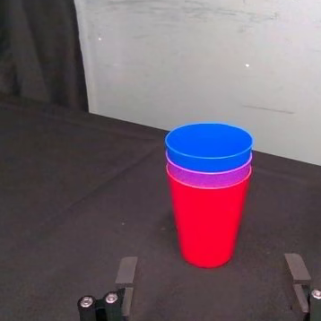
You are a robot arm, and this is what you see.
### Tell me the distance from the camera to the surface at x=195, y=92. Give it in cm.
81.7 centimeters

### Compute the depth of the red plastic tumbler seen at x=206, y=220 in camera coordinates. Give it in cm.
25.0 centimeters

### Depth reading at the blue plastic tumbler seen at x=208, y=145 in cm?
27.8 centimeters

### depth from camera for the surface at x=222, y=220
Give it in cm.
25.2 centimeters

